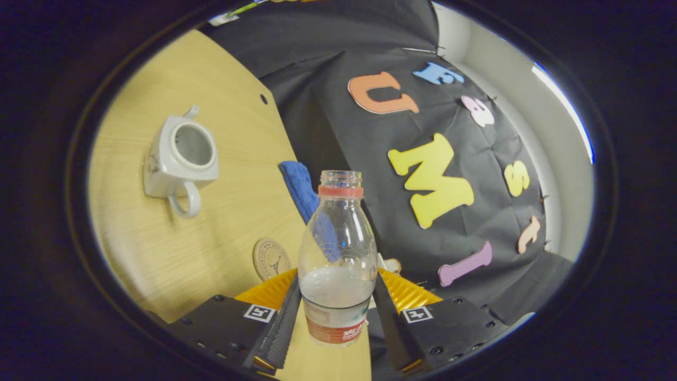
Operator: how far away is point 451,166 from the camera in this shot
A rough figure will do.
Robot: 24 in
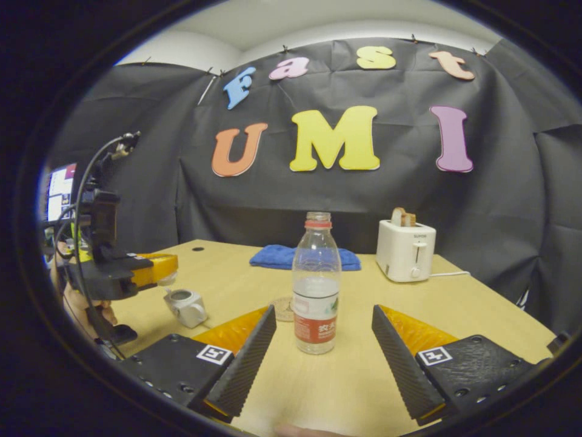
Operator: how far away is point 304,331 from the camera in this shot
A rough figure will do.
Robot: 9 in
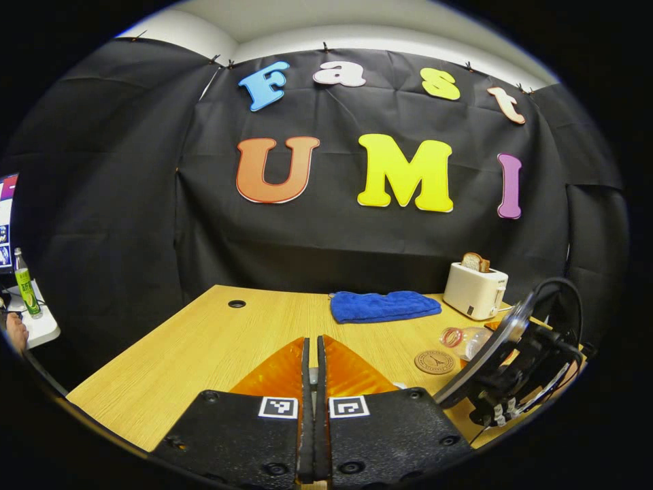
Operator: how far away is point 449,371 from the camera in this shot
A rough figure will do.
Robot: 12 in
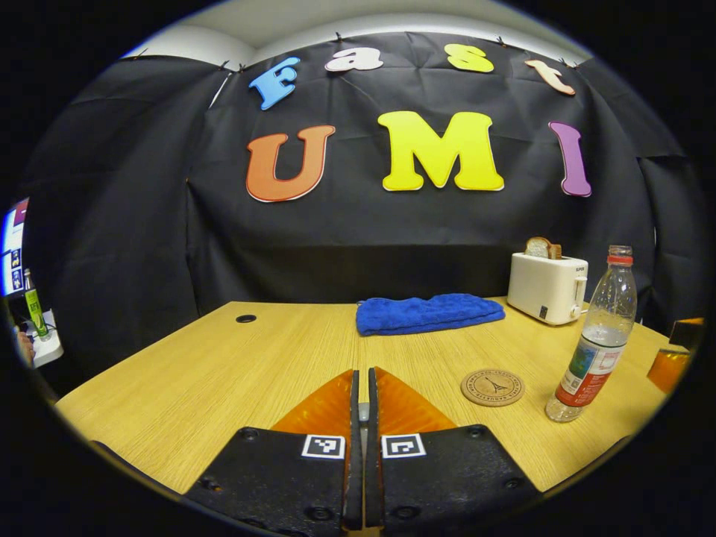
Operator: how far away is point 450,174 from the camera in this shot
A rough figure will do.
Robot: 22 in
